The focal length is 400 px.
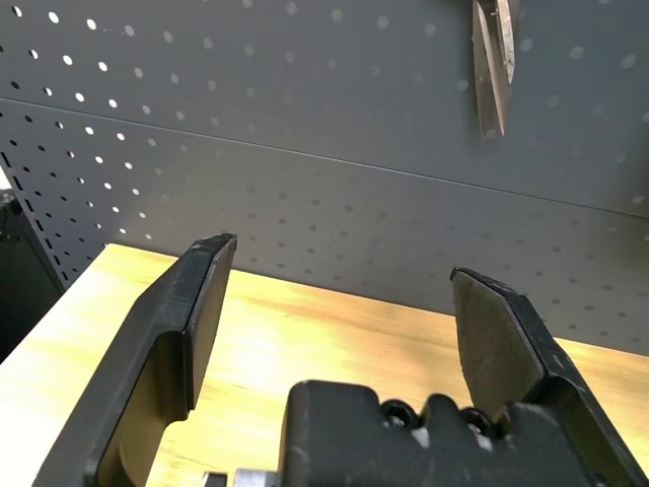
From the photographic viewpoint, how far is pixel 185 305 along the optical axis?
8.4cm

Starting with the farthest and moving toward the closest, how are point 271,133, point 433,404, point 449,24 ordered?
point 271,133, point 449,24, point 433,404

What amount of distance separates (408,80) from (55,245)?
34.2 cm

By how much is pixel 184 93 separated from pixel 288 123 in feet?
0.212

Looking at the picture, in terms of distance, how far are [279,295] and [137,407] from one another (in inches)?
10.32

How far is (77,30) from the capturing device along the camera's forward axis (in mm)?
225

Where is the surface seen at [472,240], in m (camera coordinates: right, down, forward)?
(0.103, -0.003, 0.273)

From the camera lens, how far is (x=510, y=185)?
0.780ft

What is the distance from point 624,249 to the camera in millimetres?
253

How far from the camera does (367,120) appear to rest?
0.228 metres

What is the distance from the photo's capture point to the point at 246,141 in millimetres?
253

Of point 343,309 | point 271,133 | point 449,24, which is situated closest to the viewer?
point 449,24

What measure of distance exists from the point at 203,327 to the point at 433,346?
0.770 ft

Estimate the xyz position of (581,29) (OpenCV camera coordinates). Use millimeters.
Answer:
(117, -96, 177)

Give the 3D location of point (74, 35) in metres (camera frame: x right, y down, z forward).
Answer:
(-0.139, -0.119, 0.227)

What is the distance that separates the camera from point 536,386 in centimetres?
8.1

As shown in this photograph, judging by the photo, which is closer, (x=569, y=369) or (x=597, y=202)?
(x=569, y=369)

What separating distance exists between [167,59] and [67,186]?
0.498ft

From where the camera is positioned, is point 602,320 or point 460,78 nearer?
point 460,78

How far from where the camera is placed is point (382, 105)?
22.0 centimetres

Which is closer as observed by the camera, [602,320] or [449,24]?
[449,24]

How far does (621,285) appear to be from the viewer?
0.901 ft

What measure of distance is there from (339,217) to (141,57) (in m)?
0.154
